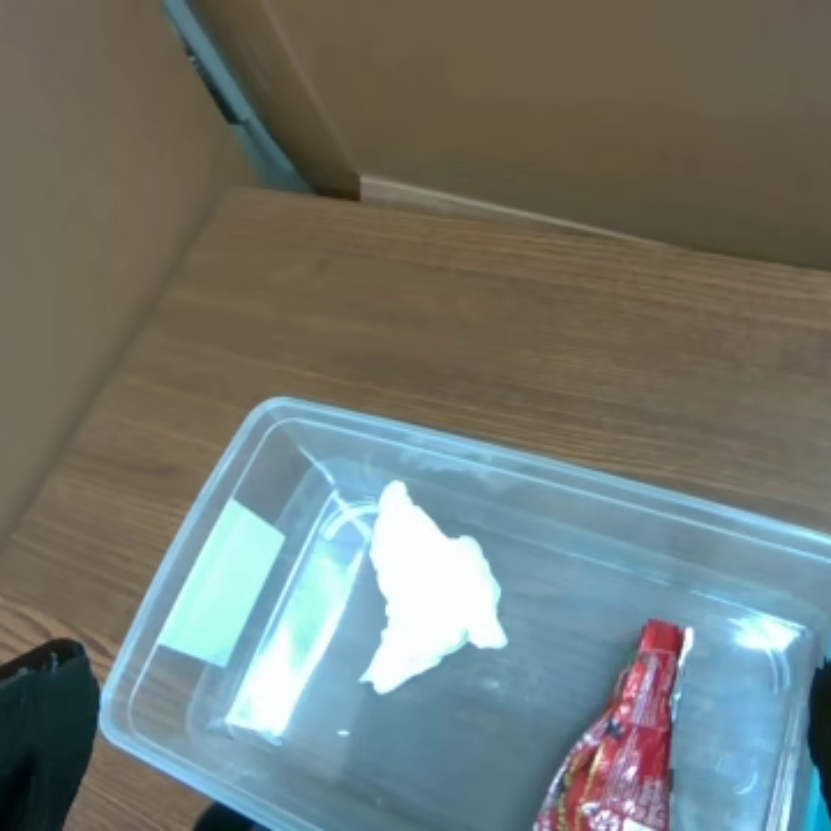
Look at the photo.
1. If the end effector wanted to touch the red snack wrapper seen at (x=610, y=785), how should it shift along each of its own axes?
right 0.072 m / down 0.236 m / forward 0.167 m
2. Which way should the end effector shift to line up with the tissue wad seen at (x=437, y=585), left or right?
left
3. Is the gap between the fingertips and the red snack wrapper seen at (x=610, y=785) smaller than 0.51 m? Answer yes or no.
yes
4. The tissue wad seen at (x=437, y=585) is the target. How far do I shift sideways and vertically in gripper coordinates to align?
left 0.010 m / down 0.175 m
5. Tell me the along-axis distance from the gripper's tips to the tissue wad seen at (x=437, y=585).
0.239 m
